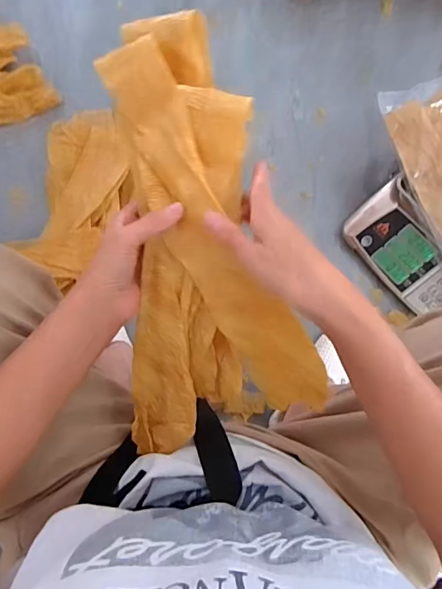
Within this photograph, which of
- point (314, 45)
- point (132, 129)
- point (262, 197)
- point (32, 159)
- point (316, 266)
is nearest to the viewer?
point (316, 266)

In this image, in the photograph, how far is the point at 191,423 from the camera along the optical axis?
400mm

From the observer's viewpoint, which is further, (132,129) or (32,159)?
(32,159)

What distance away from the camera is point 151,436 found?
1.387 feet

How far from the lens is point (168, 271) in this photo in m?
0.383

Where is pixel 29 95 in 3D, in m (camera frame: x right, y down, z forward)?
(-0.342, -0.356, 0.776)

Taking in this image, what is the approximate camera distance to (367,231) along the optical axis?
2.594 feet

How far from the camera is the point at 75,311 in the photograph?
0.354 m

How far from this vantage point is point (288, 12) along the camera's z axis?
33.69 inches

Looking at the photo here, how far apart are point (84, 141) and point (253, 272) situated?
57.4 cm

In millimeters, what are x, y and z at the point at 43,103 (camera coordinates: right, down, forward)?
(-319, -344, 782)

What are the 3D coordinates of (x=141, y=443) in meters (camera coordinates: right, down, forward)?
(-0.079, 0.149, 0.430)

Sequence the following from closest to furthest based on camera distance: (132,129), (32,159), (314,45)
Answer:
(132,129)
(32,159)
(314,45)

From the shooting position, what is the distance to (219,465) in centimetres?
39.6

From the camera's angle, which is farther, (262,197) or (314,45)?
(314,45)

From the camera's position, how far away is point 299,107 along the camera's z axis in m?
0.851

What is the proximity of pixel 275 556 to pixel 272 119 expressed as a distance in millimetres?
757

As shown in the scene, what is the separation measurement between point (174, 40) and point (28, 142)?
1.641ft

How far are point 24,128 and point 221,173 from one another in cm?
56.5

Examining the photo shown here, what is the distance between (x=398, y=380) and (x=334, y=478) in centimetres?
17.4

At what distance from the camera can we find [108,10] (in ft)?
2.658

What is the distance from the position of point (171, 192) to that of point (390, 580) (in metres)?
0.315
